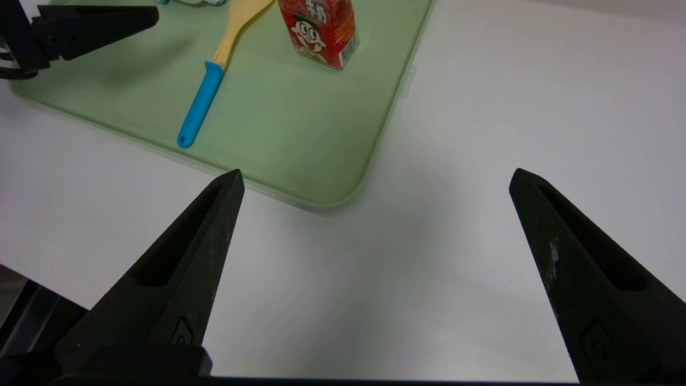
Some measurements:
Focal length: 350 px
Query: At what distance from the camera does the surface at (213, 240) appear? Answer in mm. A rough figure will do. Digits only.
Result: 92
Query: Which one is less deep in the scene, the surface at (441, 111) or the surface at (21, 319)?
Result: surface at (441, 111)
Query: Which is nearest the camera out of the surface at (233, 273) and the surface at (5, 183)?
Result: surface at (233, 273)
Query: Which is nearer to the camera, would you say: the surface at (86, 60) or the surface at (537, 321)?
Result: surface at (537, 321)
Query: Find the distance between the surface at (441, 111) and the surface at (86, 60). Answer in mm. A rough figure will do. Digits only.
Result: 349
